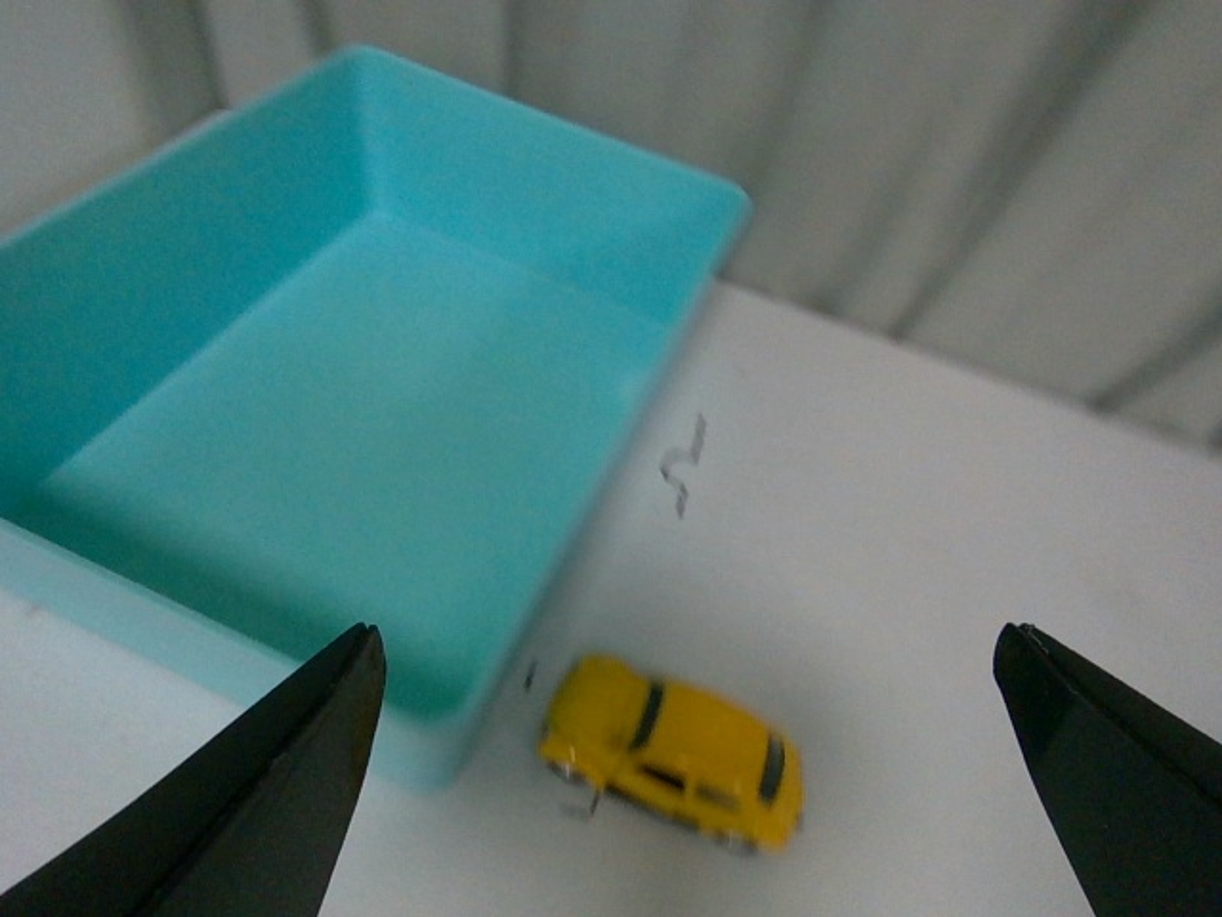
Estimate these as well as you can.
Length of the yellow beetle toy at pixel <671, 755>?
About 10.2 centimeters.
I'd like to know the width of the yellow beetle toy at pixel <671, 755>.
About 4.7 centimeters.
